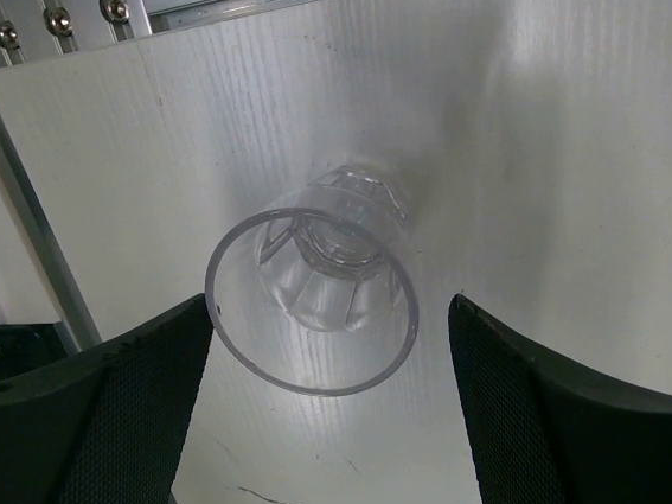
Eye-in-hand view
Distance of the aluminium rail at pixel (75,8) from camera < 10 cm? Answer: No
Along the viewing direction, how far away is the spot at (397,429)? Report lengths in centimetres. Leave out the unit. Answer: 24.3
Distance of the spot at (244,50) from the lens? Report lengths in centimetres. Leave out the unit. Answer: 17.9
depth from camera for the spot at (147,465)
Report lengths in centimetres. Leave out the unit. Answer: 10.2
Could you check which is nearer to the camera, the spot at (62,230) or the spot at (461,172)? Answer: spot at (461,172)
